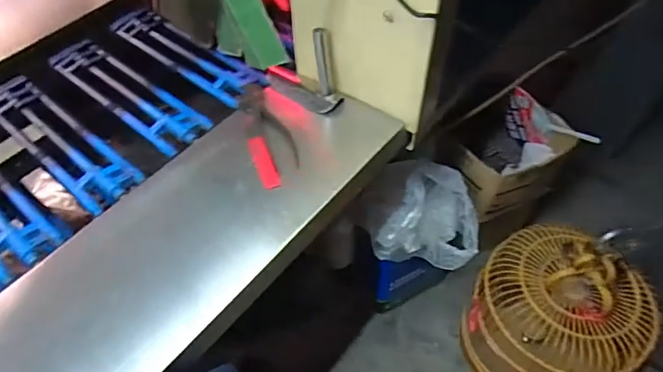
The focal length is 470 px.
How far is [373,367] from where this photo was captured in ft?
3.96

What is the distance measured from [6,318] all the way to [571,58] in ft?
5.73

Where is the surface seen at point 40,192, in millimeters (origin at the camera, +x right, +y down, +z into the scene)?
(-821, 18, 1288)

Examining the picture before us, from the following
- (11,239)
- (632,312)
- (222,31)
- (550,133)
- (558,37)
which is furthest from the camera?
(558,37)

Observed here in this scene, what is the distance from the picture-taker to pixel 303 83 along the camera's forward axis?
2.587 feet

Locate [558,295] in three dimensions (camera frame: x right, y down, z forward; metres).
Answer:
(0.452, 0.218, 0.958)

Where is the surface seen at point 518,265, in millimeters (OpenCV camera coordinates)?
(387, 164, 991)

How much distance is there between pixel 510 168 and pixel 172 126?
32.75 inches

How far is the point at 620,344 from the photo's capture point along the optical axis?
915mm

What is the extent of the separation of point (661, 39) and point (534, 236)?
87.3 centimetres

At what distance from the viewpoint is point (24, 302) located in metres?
0.55

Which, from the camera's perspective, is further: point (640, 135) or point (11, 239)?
point (640, 135)

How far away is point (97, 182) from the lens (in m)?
0.70

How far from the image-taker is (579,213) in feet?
5.67

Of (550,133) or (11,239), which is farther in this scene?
(550,133)

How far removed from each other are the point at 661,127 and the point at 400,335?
1071 millimetres

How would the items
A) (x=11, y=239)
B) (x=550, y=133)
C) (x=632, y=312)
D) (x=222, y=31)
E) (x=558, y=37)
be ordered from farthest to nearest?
(x=558, y=37) → (x=550, y=133) → (x=632, y=312) → (x=222, y=31) → (x=11, y=239)

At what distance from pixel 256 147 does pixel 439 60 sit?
28.8 cm

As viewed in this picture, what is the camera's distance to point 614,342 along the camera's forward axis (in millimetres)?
914

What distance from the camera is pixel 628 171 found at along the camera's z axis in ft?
5.28

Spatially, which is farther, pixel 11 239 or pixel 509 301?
pixel 509 301

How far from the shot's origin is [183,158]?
67.8cm

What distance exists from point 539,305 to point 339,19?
673 millimetres
